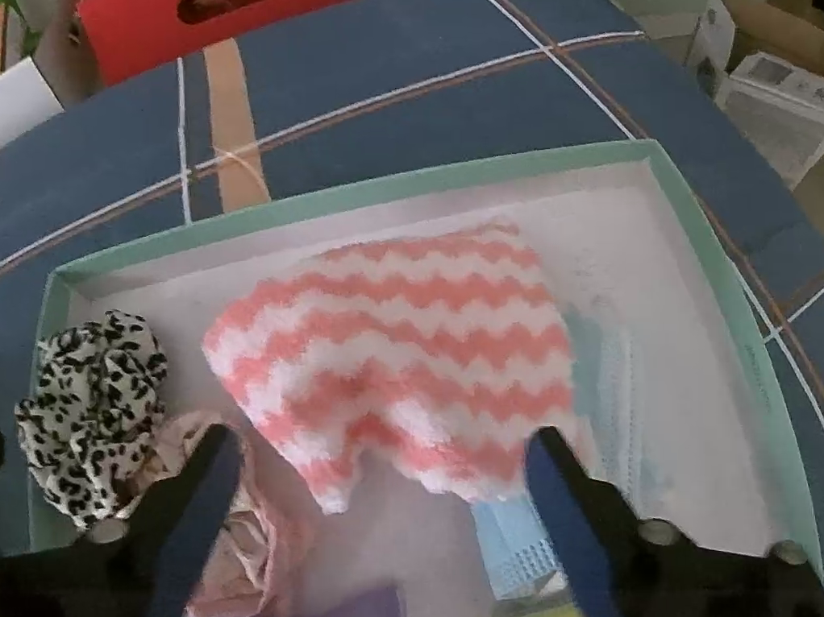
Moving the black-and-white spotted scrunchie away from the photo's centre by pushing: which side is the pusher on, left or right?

Right

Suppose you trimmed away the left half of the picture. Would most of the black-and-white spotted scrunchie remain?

No

